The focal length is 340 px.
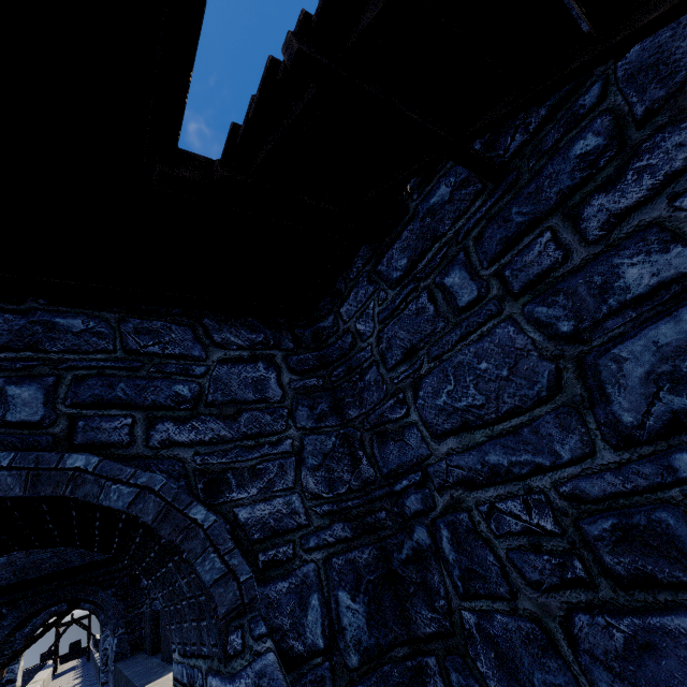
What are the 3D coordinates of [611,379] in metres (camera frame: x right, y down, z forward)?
(1.54, 0.21, 1.97)

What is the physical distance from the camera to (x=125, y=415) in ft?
9.41

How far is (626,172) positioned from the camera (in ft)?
6.41

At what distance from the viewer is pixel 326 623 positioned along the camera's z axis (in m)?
2.79

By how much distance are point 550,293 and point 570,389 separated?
0.63 metres

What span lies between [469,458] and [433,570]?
1.08 m

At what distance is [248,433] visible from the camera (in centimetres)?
334

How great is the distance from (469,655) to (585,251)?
3027mm

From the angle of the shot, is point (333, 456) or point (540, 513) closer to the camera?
point (540, 513)

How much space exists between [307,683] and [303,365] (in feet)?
9.07

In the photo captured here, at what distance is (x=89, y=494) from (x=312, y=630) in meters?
1.98

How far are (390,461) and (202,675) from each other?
2246 mm

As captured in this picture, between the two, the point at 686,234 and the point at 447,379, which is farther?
the point at 447,379

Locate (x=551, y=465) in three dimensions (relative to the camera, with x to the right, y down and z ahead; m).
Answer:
(1.34, 0.78, 2.21)

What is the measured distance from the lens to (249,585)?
2580 mm

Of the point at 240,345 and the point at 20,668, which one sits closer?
the point at 240,345

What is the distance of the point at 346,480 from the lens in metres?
3.53

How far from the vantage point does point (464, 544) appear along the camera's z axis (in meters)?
2.69

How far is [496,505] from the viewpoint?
249 centimetres

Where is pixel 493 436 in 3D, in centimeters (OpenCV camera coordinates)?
(111, 69, 254)

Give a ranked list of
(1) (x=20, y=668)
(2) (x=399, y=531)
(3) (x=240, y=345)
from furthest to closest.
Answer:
(1) (x=20, y=668) → (3) (x=240, y=345) → (2) (x=399, y=531)

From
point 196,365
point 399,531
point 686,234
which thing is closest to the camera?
point 686,234

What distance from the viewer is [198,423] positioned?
3143 mm
